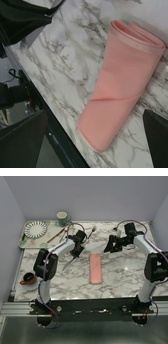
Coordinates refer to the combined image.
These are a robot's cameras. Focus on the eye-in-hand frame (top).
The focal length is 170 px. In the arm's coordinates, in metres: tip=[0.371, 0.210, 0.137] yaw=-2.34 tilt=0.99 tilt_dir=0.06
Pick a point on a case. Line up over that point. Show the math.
Case: at (123, 77)
Where the gripper would land: (164, 89)
Offset right in the image ≈ -0.053 m
Offset up in the image ≈ 0.011 m
Image right, in the arm's axes = (cos(yaw), sin(yaw)) = (cos(-2.34), sin(-2.34)) = (-0.696, -0.718)
Image up, in the arm's axes = (-sin(yaw), cos(yaw)) = (0.718, -0.696)
Move = offset right × image right + offset up × image up = -0.053 × (-0.696, -0.718) + 0.011 × (0.718, -0.696) = (0.045, 0.030) m
Goal = tip + move = (0.371, 0.210) + (0.045, 0.030) = (0.416, 0.240) m
Distance to move = √(0.045² + 0.030²) = 0.054 m
Already lined up (within 0.02 m)? 0.054 ≥ 0.02, so no
